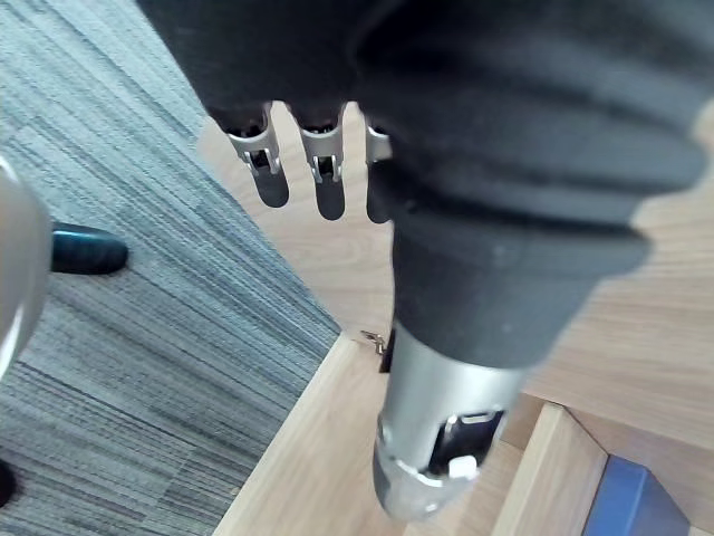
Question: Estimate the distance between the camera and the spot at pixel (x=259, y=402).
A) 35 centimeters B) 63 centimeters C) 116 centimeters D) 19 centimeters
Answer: B

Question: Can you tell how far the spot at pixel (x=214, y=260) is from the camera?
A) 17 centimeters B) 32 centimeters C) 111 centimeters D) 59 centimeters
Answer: D

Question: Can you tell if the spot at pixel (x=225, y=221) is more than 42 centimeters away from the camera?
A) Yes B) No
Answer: A

